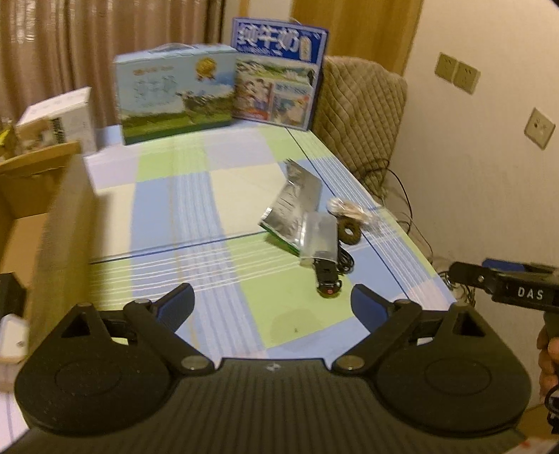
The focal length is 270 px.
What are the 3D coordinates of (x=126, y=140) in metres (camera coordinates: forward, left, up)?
(0.508, 0.346, 0.197)

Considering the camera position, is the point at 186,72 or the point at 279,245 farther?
the point at 186,72

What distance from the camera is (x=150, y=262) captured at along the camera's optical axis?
0.33 m

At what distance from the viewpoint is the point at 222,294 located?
0.32 m

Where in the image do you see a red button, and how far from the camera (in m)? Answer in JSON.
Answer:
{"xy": [330, 291], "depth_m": 0.330}

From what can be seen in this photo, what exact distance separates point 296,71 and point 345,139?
13.80 inches

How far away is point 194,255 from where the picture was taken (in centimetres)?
35.6

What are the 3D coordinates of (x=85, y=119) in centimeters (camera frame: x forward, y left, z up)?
(41.3, 40.9, 22.5)

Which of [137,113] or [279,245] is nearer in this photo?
[279,245]

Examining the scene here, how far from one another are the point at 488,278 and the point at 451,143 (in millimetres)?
771

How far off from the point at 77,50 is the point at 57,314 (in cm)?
140.6

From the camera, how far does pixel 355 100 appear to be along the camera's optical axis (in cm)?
75.6

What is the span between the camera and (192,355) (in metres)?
0.06

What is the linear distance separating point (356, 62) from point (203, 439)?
88.2cm

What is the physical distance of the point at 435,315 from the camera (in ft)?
0.27

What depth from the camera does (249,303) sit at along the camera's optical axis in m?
0.32

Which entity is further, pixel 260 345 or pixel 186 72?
pixel 186 72

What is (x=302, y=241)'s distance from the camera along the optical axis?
0.37 m
